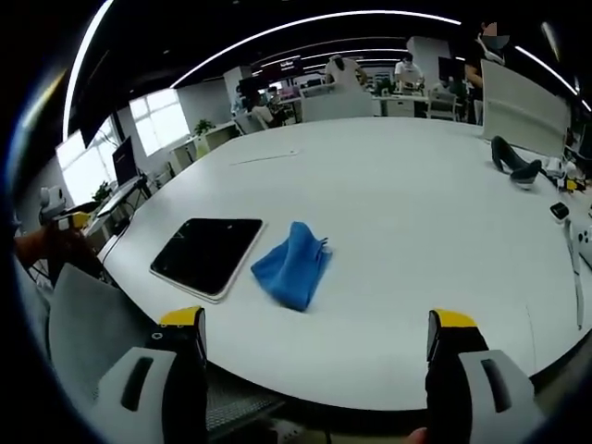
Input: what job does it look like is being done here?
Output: it looks like a gripper is about to handle the blue cloth, maybe to wipe or fold it, but it hasn't started yet.
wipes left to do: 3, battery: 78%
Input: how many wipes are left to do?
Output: 3 wipes
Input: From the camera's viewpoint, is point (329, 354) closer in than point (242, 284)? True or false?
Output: True
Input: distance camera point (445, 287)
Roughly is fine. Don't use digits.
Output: Seventeen centimetres
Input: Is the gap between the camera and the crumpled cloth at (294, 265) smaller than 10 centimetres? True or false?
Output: False
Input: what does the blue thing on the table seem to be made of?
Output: soft fabric
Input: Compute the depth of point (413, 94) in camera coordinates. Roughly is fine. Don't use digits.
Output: Two hundred forty-seven centimetres
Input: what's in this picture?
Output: a fisheye view of a white table in an office with a dark tablet-like device and a blue cloth on it, gripper fingers at the bottom, and people in the background.
